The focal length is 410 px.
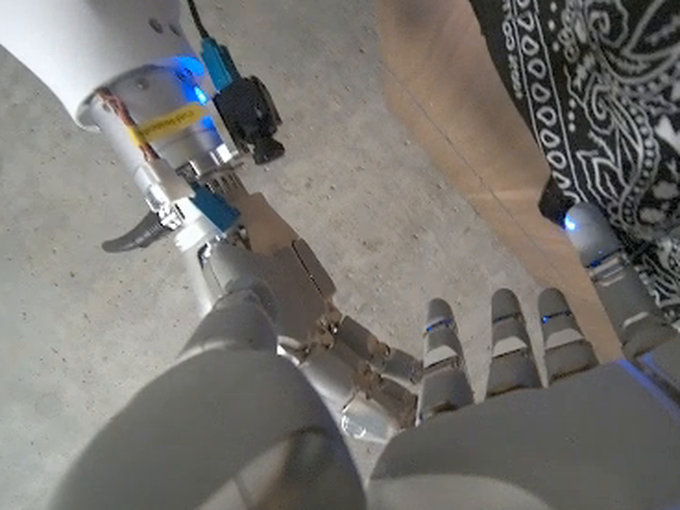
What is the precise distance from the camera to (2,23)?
239mm

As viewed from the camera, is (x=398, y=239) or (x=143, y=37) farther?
(x=398, y=239)

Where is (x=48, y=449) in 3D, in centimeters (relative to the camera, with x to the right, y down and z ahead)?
(-52.9, 34.0, 87.4)

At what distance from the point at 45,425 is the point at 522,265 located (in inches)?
36.74

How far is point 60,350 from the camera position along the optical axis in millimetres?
852

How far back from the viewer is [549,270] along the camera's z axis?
1.832ft

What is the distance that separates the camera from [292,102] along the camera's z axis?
767 mm

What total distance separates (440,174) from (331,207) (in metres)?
0.208

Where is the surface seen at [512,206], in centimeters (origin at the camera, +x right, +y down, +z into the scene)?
(21.2, -5.6, 47.7)

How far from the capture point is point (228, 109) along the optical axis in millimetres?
245

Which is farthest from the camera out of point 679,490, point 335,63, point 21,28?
point 335,63

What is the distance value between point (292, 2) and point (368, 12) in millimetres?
126

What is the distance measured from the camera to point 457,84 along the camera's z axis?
35.1cm

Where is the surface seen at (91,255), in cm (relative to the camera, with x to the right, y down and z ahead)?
(-42.4, 0.6, 83.3)

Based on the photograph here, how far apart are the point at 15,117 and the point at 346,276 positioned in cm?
59.5

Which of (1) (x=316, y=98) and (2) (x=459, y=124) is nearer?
(2) (x=459, y=124)

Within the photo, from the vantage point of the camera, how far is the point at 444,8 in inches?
10.68

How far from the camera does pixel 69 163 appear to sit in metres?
0.826

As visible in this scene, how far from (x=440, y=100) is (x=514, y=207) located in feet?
0.491

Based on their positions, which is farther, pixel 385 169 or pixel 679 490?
pixel 385 169

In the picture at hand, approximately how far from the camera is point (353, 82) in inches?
29.57

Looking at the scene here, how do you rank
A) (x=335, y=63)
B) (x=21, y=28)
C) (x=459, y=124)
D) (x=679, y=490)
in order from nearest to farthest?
(x=679, y=490) < (x=21, y=28) < (x=459, y=124) < (x=335, y=63)

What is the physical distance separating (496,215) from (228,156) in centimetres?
47.1
